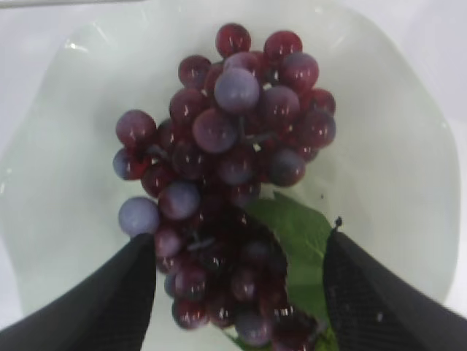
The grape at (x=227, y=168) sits 4.2 centimetres from the gripper's fingertips.
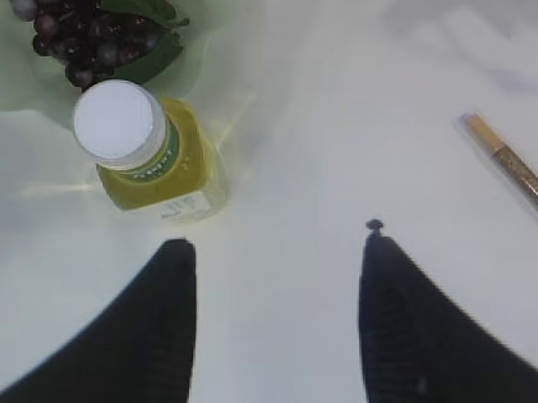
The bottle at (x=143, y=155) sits 18.6 centimetres from the gripper's fingertips.
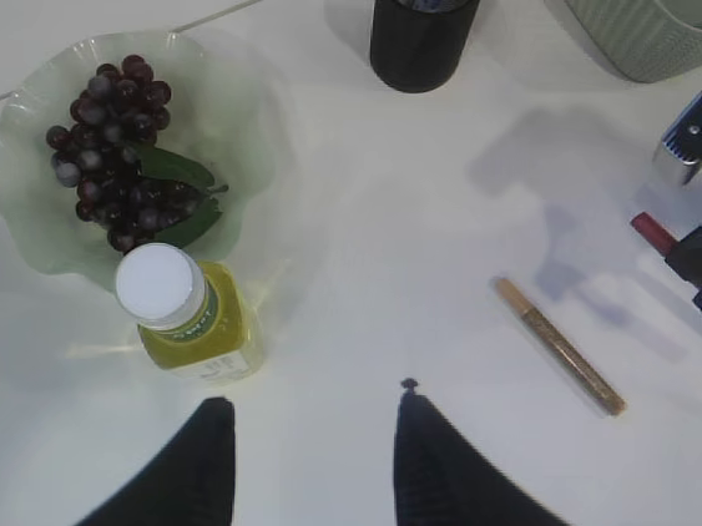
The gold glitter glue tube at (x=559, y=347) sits 40.0 centimetres from the gripper's fingertips.
